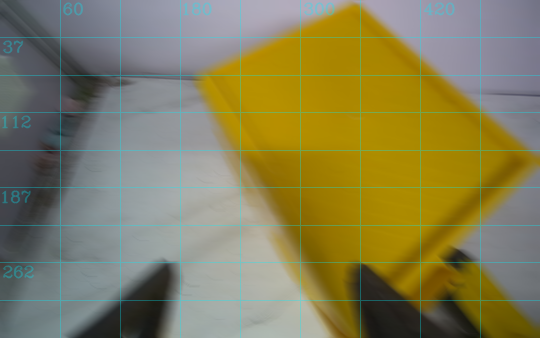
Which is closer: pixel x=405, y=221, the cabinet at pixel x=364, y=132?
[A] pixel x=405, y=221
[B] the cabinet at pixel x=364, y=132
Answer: A
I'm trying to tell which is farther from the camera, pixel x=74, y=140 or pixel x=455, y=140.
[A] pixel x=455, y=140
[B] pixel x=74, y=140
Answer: B
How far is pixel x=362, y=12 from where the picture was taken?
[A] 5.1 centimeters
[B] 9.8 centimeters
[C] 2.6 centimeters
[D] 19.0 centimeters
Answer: D
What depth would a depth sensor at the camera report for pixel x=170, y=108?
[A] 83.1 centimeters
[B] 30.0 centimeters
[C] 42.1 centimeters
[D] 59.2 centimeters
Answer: C
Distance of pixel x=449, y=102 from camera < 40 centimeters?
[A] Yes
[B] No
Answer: A
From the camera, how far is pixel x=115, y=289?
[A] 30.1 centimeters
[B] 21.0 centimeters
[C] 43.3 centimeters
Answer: A
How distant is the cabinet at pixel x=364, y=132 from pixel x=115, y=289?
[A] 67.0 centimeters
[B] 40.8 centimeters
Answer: B
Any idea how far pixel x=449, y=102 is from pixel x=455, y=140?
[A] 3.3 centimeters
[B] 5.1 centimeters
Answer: A
